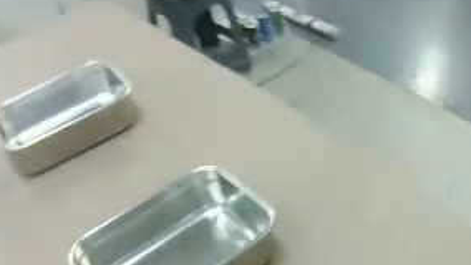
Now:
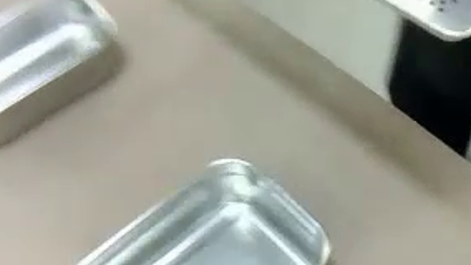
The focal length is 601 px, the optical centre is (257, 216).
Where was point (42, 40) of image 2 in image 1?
[76, 105]
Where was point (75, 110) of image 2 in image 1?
[100, 149]
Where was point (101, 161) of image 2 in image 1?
[116, 182]
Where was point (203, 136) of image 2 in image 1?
[195, 164]
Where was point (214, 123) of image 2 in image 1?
[205, 155]
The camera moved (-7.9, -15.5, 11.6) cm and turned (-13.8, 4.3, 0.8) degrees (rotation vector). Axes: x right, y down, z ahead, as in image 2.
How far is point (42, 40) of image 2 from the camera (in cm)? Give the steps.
In image 1: (76, 105)
Lens distortion: too large to triangulate
Depth ≈ 64.5 cm
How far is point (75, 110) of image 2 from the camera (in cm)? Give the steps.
In image 1: (100, 149)
Lens distortion: too large to triangulate
Depth ≈ 58.9 cm
